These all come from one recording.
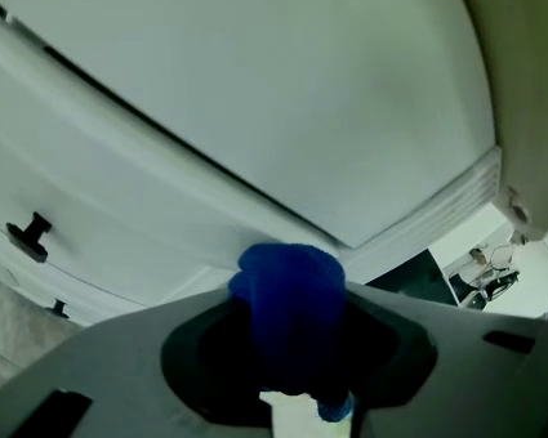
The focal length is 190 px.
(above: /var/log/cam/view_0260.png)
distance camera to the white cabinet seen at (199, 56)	3 centimeters.
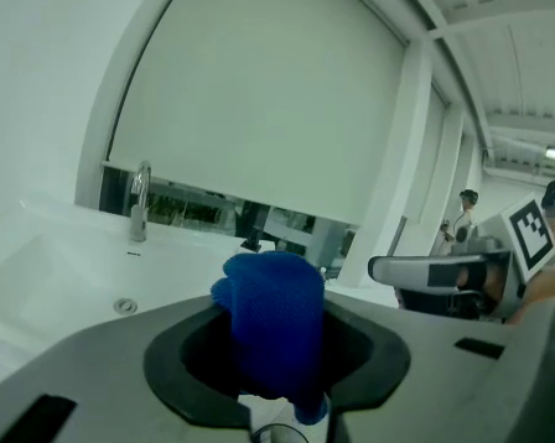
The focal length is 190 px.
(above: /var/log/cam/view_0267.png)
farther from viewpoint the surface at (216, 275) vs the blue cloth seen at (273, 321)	The surface at (216, 275).
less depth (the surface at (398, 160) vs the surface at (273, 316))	The surface at (273, 316).
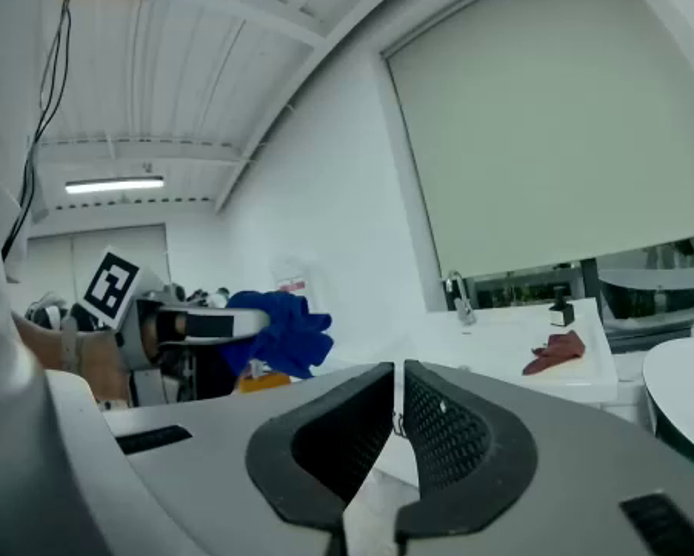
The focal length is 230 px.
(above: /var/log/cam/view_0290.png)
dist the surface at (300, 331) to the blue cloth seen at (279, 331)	2 centimeters.
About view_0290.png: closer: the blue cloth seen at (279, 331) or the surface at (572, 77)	The blue cloth seen at (279, 331).
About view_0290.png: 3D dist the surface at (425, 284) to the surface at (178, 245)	456 centimeters.
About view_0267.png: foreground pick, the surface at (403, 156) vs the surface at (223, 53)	The surface at (223, 53).
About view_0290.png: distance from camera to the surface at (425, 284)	117 centimeters.
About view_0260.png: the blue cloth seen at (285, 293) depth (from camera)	7 centimeters.
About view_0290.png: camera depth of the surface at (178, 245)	397 centimeters.
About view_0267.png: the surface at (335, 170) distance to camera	102 centimeters.
